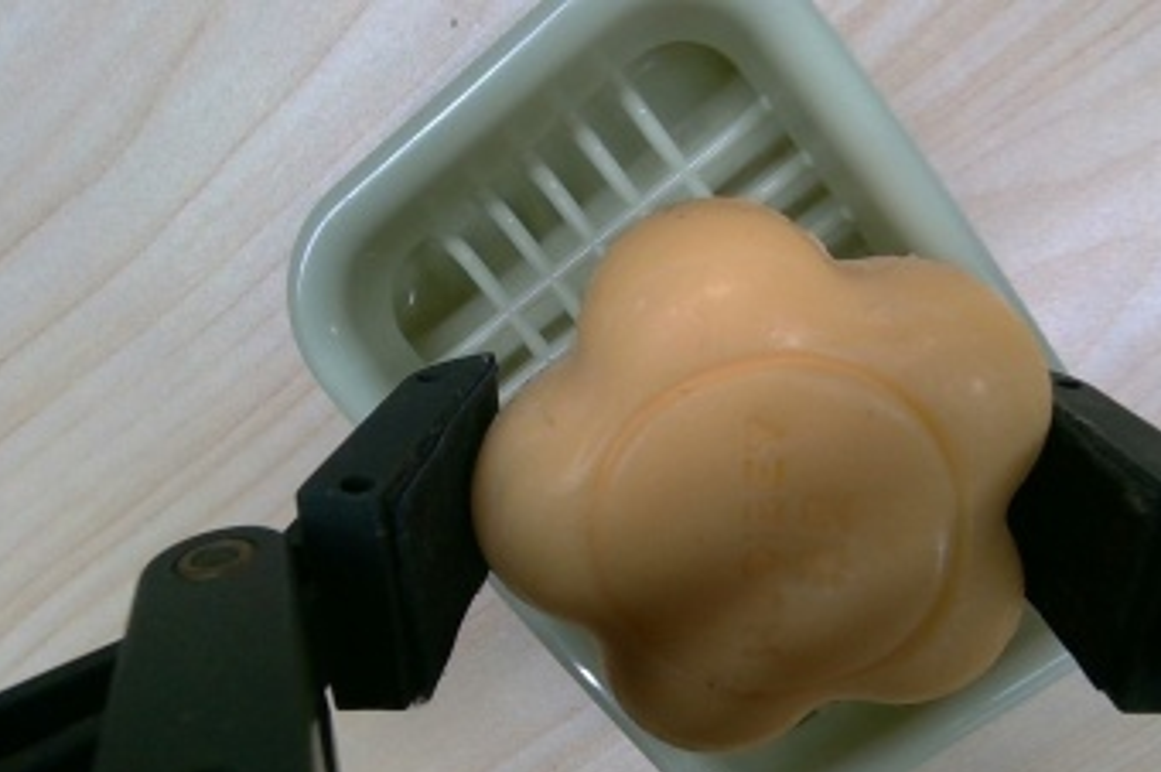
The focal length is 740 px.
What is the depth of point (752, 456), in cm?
7.3
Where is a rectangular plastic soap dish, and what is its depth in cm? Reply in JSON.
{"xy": [643, 104], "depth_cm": 11.2}
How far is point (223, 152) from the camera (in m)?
0.130
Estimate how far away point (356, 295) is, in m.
0.106
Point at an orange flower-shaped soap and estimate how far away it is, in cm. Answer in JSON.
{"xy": [752, 469], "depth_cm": 7.4}
